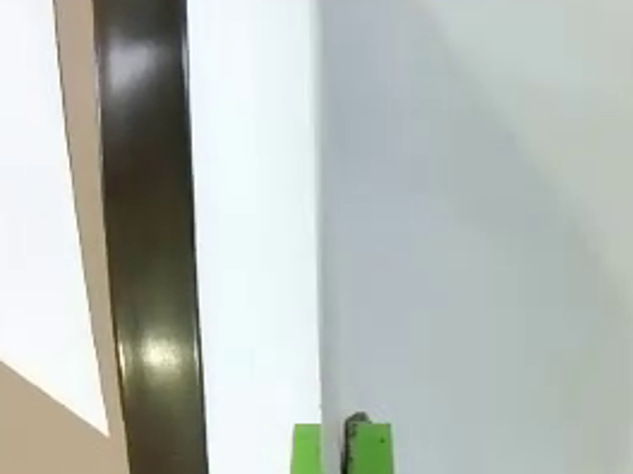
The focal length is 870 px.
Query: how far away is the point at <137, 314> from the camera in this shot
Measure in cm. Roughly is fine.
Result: 31 centimeters
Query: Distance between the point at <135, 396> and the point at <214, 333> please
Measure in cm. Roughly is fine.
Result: 4 centimeters
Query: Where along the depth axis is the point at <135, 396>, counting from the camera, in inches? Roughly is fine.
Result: 12 inches
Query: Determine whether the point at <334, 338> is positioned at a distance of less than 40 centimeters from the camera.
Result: yes
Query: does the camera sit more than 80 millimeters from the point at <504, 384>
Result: yes
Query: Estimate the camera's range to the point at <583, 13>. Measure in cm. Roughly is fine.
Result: 16 centimeters
